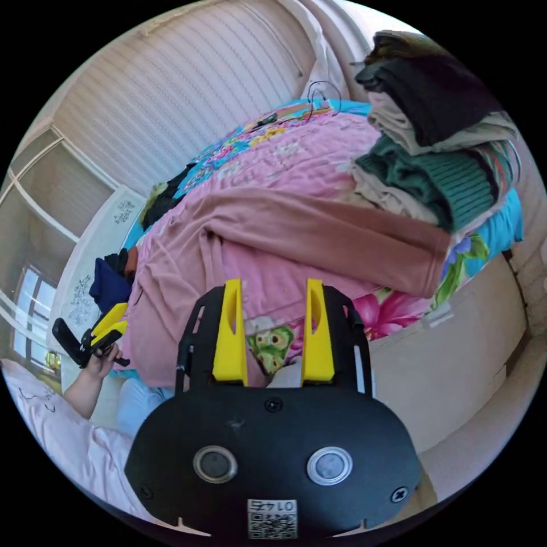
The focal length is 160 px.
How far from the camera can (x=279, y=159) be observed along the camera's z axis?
44.6cm

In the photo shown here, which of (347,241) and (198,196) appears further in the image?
(198,196)

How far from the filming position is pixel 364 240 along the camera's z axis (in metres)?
0.225

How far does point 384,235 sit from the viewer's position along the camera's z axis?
0.703 feet

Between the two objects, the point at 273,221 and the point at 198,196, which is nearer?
the point at 273,221

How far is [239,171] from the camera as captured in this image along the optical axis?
1.690ft

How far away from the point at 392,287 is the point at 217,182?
690mm

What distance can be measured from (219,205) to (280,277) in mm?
335

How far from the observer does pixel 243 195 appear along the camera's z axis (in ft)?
1.323

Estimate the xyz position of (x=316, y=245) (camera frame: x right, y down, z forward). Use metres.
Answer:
(0.070, -0.055, 0.256)

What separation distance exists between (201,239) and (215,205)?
12.2cm

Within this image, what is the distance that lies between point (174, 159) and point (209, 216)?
5.517 ft

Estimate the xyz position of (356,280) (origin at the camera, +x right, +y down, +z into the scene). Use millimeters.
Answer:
(124, 2, 221)

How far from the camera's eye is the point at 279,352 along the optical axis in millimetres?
250

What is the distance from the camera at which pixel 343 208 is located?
0.259 meters

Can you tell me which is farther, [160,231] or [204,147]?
[204,147]

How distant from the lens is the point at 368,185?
25.0 centimetres

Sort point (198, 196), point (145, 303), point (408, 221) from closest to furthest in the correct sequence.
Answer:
1. point (408, 221)
2. point (145, 303)
3. point (198, 196)

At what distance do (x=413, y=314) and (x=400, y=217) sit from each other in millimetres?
158

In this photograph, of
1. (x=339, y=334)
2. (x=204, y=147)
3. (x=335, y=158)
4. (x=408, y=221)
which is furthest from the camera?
(x=204, y=147)

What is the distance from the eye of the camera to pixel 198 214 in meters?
0.493

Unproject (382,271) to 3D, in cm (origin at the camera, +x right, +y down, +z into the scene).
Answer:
(15.9, -1.1, 20.4)

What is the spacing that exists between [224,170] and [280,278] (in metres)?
0.642
